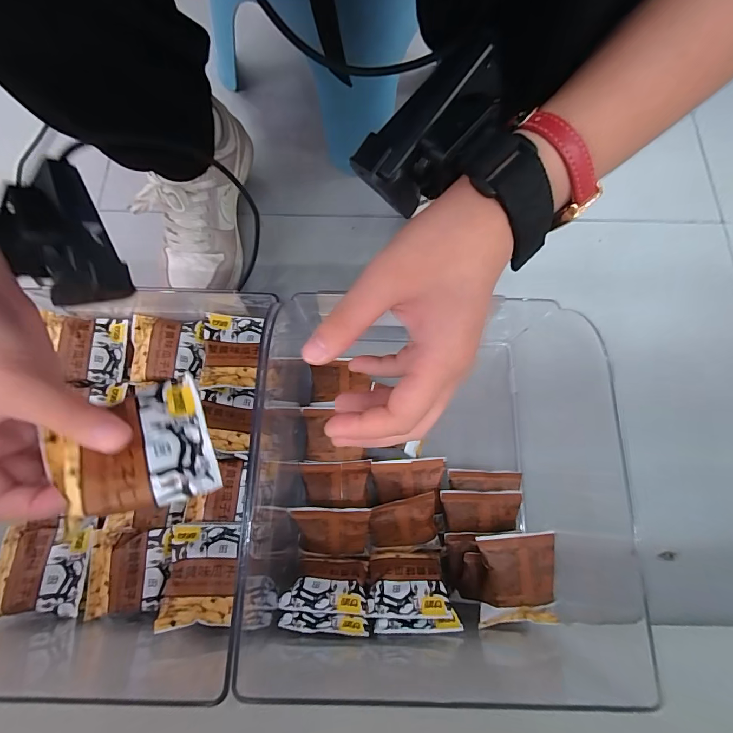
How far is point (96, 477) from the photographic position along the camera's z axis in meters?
0.17

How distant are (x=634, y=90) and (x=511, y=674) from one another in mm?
376

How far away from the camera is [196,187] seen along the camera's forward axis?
1.252ft

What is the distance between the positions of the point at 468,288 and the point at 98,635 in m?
0.39

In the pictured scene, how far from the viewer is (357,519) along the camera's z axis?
327mm

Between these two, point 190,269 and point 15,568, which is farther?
point 190,269

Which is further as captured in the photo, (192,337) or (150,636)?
(192,337)

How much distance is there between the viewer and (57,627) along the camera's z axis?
31.0cm

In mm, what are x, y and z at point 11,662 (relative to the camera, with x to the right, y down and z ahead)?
(-279, 232, 297)

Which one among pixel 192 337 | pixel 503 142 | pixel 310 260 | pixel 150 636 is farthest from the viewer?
pixel 310 260

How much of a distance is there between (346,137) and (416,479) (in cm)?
40.1

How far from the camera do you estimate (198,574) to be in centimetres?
29.0

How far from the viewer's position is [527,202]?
0.17 m

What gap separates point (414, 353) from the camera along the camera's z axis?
169 millimetres

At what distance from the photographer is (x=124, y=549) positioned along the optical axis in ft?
1.03

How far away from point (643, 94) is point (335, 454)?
324 mm

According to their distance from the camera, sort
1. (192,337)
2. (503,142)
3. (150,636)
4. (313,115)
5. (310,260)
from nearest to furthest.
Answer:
(503,142) → (150,636) → (192,337) → (310,260) → (313,115)

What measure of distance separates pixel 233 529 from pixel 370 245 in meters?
0.35

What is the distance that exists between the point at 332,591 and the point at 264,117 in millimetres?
612

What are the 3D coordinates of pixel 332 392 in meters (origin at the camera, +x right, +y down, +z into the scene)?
(-0.035, 0.027, 0.388)

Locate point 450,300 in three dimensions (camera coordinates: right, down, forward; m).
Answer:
(0.036, -0.028, 0.163)

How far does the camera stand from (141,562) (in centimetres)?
32.0

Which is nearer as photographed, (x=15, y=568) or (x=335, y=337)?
(x=335, y=337)
